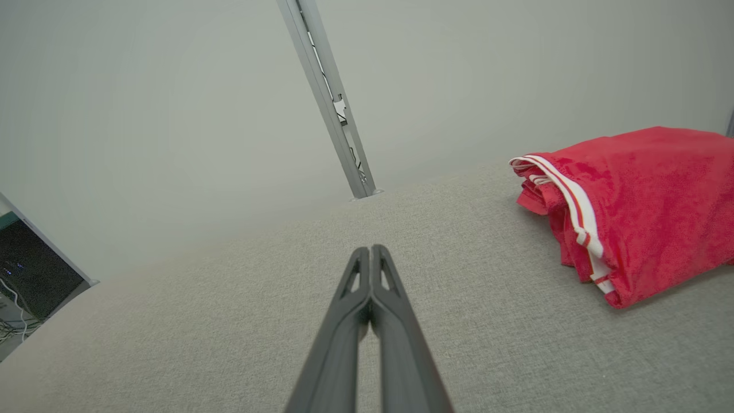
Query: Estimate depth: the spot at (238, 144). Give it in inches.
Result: 28.4 inches
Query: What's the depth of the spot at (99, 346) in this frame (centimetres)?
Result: 36.8 centimetres
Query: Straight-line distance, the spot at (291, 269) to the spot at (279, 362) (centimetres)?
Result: 12.9 centimetres
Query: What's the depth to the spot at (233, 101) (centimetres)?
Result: 67.0 centimetres
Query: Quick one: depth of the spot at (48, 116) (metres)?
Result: 0.676 metres
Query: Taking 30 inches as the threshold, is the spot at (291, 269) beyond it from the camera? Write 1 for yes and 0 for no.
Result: 0
